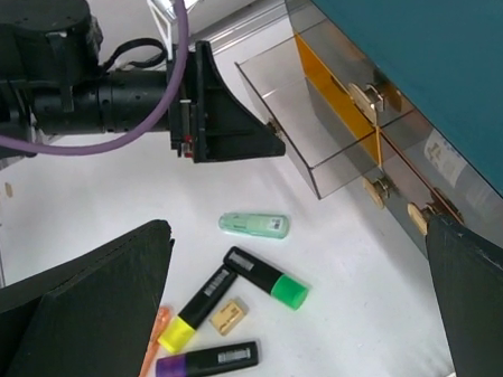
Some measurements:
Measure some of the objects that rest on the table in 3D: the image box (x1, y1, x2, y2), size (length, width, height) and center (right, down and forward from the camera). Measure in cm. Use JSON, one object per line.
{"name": "green black marker", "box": [224, 247, 308, 310], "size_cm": [10.3, 2.7, 1.6], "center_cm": [1.6, 9.7, 49.3]}

